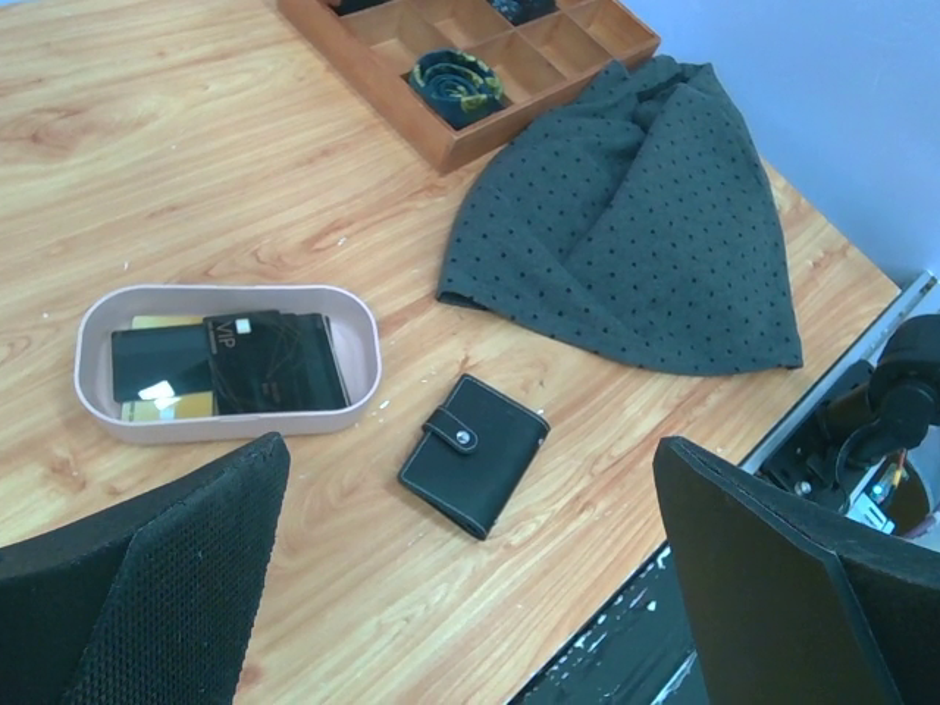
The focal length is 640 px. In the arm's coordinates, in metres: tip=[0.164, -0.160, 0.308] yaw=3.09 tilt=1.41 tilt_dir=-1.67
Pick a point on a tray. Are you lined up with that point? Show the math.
Tray: at (174, 300)
Going straight down, the gripper lands at: (346, 619)
Offset right in the picture: about -0.145 m
Offset up in the picture: about 0.194 m
Picture right, in the arm's axes = (cos(yaw), sin(yaw)) = (cos(3.09), sin(3.09)) = (-0.999, 0.052)
Picture up, in the arm's axes = (-sin(yaw), cos(yaw)) = (-0.052, -0.999)
Move = offset right * picture right + offset up * picture up = -0.145 * (-0.999, 0.052) + 0.194 * (-0.052, -0.999) = (0.135, -0.201) m
Goal = tip + move = (0.164, -0.160) + (0.135, -0.201) = (0.299, -0.361) m
Length of the move = sqrt(0.135^2 + (-0.201)^2) = 0.242 m
Lined up (within 0.02 m)? 0.242 >= 0.02, so no
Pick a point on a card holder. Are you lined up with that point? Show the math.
Card holder: at (485, 434)
Going straight down, the gripper lands at: (346, 619)
Offset right in the picture: about 0.083 m
Offset up in the picture: about 0.129 m
Picture right, in the arm's axes = (cos(yaw), sin(yaw)) = (cos(3.09), sin(3.09)) = (-0.999, 0.052)
Picture up, in the arm's axes = (-sin(yaw), cos(yaw)) = (-0.052, -0.999)
Move = offset right * picture right + offset up * picture up = 0.083 * (-0.999, 0.052) + 0.129 * (-0.052, -0.999) = (-0.090, -0.125) m
Goal = tip + move = (0.164, -0.160) + (-0.090, -0.125) = (0.074, -0.285) m
Length of the move = sqrt((-0.090)^2 + (-0.125)^2) = 0.154 m
Lined up (within 0.02 m)? 0.154 >= 0.02, so no
